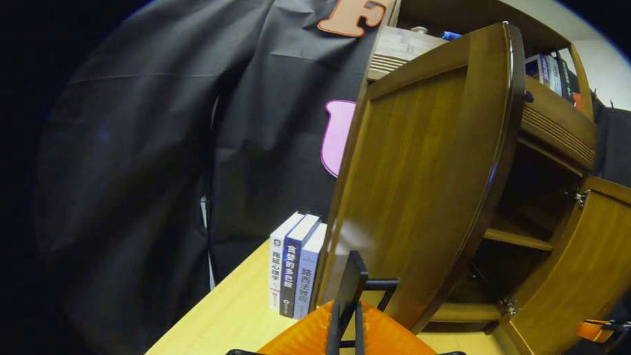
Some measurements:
Depth of the surface at (342, 311) from the viewer? Measure in mm. 110 mm
Does the surface at (221, 148) sit beyond the 800 mm mark from the camera? Yes or no? no
Depth estimate for the surface at (220, 97), please. Measure in mm. 525 mm
How far is the surface at (213, 74) to the surface at (233, 280)? Measure in mm. 644 mm
Depth check: is the surface at (233, 280) in front of the surface at (213, 74) from the camera's point of view? Yes or no? no
